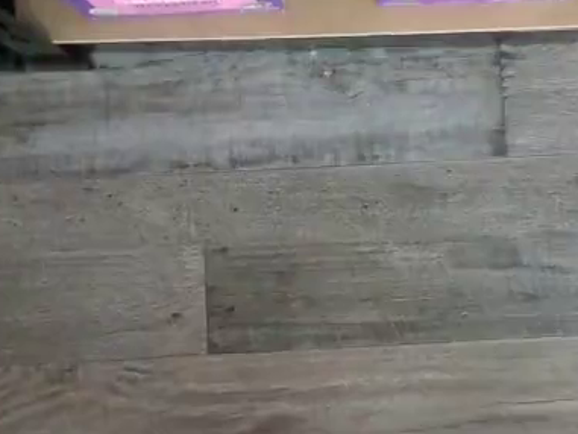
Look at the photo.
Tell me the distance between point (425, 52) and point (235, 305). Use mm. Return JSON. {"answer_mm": 248}
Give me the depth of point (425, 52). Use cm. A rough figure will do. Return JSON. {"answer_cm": 71}
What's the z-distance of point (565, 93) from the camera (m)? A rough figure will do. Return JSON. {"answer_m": 0.70}
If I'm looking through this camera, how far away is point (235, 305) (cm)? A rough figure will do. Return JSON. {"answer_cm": 72}
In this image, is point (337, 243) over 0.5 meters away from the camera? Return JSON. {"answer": true}
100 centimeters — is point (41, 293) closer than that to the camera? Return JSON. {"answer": true}
